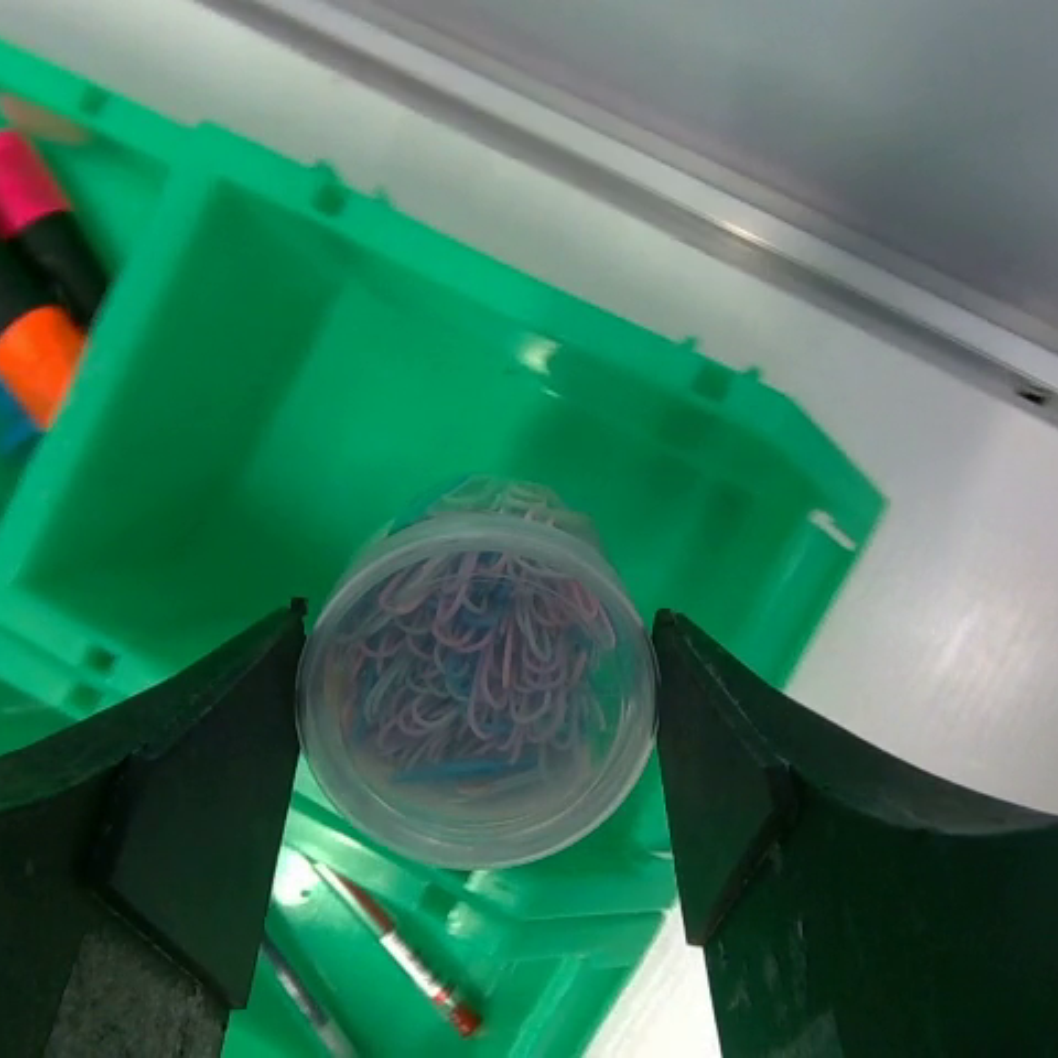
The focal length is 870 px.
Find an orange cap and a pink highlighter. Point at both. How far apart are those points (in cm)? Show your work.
Orange cap: at (36, 353), depth ≈ 25.0 cm
Pink highlighter: at (1, 170), depth ≈ 26.4 cm
Gap across the image ≈ 6.2 cm
Depth gap = 26.4 − 25.0 = 1.4 cm
Distance = √(gap across the image² + depth gap²) = √(6.2² + 1.4²) = 6.4 cm
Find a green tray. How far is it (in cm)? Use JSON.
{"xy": [305, 358], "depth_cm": 26.2}
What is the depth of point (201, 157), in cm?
18.4
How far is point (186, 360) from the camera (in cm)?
20.6
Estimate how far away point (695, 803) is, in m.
0.113
